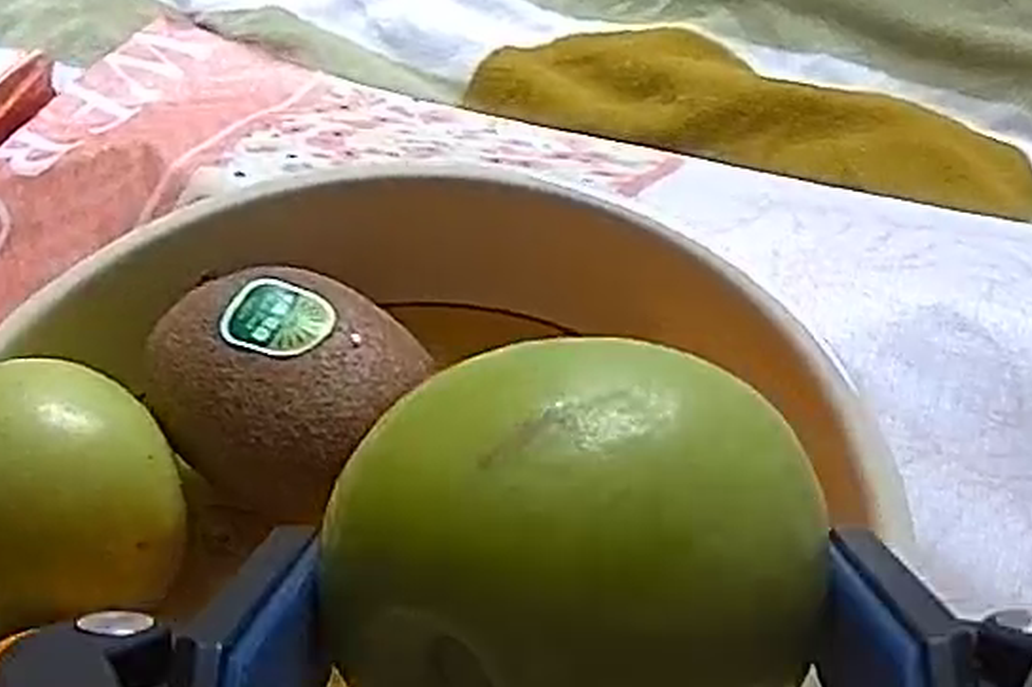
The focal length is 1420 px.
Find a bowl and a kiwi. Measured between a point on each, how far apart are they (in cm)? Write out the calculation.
Bowl: pixel (482, 259), depth: about 29.9 cm
Kiwi: pixel (272, 369), depth: about 25.7 cm
Difference in the image plane: about 4.2 cm
Depth difference = 29.9 - 25.7 = 4.2 cm
Straight-line distance = sqrt(difference in the image plane^2 + depth difference^2) = sqrt(4.2^2 + 4.2^2) = 5.9 cm
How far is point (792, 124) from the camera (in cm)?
58.9
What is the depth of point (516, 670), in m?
0.116
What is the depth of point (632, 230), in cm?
28.4
